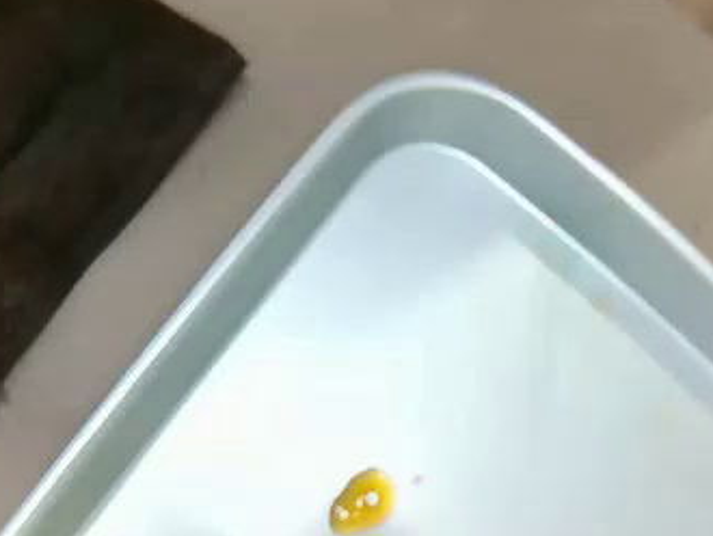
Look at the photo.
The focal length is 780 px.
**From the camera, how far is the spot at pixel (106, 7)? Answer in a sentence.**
The camera's distance to the spot at pixel (106, 7) comes out to 26.5 centimeters.

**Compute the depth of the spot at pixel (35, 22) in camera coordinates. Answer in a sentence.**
The camera is separated from the spot at pixel (35, 22) by 25.7 centimeters.

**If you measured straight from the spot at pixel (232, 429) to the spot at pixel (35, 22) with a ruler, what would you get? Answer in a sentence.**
The distance separating the spot at pixel (232, 429) and the spot at pixel (35, 22) is roughly 15.9 centimeters.

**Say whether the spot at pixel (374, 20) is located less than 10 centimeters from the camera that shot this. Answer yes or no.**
no

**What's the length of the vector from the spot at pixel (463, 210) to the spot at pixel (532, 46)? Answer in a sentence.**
The real-world distance between the spot at pixel (463, 210) and the spot at pixel (532, 46) is approximately 8.6 centimeters.

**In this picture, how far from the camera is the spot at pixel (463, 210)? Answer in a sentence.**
Along the camera's viewing axis, the spot at pixel (463, 210) is 28.1 centimeters out.

